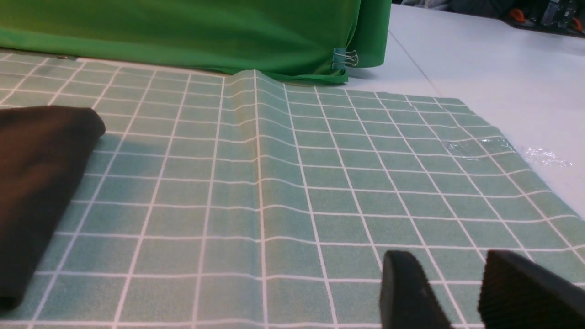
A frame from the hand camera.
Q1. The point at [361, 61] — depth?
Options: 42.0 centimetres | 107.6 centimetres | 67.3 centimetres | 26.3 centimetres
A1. 67.3 centimetres

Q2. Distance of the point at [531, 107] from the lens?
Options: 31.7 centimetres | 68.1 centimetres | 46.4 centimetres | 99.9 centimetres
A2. 68.1 centimetres

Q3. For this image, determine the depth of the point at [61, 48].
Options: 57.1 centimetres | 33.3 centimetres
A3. 57.1 centimetres

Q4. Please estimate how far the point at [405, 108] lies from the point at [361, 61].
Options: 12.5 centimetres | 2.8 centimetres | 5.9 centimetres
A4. 12.5 centimetres

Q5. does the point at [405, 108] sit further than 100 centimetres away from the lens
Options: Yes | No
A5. No

